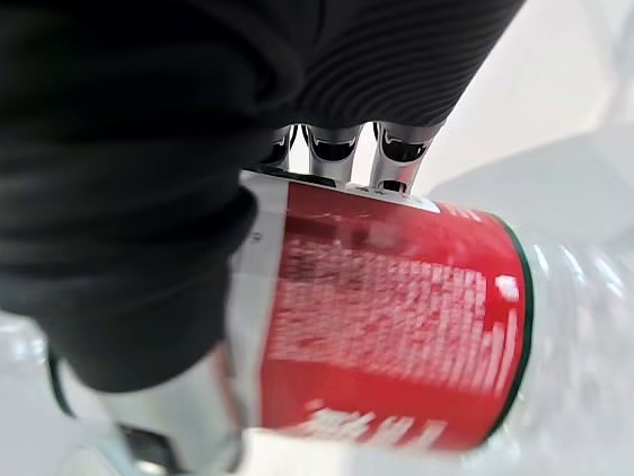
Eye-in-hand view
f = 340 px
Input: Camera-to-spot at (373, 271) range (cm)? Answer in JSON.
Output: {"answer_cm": 8.4}
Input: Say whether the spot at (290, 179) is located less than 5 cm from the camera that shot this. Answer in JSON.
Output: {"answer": false}
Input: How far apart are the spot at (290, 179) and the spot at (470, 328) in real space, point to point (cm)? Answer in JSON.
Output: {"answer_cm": 6.0}
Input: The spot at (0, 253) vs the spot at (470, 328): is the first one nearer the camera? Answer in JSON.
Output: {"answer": true}
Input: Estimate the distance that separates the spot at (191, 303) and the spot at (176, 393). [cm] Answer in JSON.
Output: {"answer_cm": 2.0}
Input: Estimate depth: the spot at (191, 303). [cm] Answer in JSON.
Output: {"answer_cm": 6.0}
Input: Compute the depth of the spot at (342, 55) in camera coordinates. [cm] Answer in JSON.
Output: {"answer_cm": 5.9}
